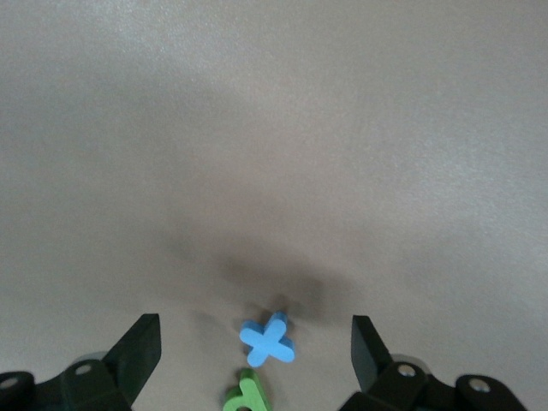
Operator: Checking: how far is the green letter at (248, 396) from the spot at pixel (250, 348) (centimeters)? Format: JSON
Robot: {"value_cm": 2.5}
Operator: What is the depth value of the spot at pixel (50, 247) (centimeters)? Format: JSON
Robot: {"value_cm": 16.9}
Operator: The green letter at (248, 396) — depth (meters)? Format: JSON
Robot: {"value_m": 0.170}
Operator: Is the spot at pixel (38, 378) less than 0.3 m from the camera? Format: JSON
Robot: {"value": true}
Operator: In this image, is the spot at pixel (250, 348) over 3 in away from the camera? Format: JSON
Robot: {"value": true}
